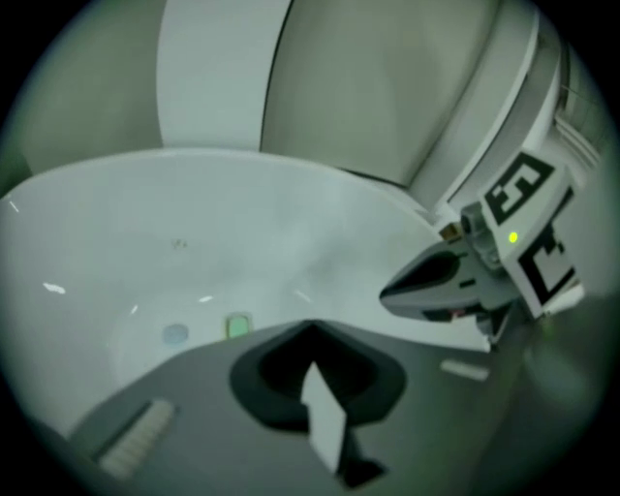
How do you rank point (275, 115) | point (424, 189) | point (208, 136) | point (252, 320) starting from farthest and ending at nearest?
point (424, 189), point (252, 320), point (275, 115), point (208, 136)

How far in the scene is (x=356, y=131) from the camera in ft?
1.357

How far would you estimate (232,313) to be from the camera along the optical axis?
1.369 feet

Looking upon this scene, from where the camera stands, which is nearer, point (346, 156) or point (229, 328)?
point (229, 328)

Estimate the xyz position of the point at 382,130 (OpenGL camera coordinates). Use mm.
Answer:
(264, 442, -423)

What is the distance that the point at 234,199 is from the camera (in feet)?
0.874

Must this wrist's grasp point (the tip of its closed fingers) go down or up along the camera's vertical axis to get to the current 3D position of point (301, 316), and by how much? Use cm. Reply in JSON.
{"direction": "down", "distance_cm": 17.8}

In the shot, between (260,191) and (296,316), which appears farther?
(296,316)

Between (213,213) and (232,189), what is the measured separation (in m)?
0.070

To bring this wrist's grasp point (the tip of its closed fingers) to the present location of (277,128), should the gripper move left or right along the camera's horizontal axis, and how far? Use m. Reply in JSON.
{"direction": "left", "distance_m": 0.107}

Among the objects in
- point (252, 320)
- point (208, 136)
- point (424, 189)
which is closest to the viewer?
point (208, 136)

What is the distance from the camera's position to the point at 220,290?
0.417 meters

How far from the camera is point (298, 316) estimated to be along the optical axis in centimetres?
47.2

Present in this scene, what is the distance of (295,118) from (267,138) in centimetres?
10.1

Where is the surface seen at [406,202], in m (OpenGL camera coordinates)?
(0.469, 0.226, -0.629)

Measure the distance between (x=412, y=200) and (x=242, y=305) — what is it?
0.929m

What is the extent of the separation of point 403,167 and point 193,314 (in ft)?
3.395

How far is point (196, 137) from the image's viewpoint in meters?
0.193

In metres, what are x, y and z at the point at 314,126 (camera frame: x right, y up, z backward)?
(0.010, 0.380, -0.375)

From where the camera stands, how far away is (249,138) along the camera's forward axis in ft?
0.775

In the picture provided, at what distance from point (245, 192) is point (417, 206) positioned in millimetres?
794

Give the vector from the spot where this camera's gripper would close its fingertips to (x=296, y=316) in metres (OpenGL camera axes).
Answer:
(-0.057, -0.178, -0.361)

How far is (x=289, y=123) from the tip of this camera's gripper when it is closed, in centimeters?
49.2

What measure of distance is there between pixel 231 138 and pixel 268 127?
18.6cm

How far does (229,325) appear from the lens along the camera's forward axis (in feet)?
1.291

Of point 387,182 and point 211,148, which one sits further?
point 387,182

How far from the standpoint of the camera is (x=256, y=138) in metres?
0.240
